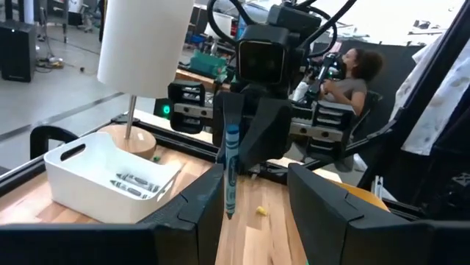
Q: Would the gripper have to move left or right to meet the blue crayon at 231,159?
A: left
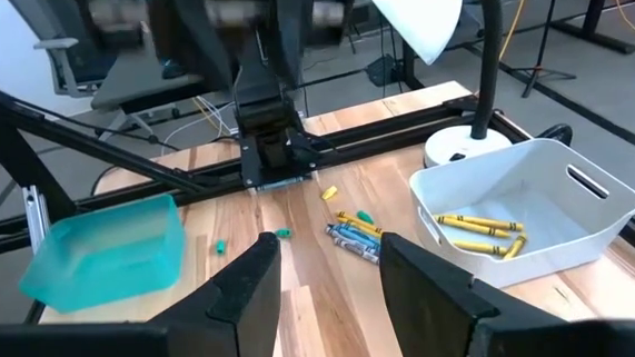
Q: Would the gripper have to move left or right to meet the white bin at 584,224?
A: right
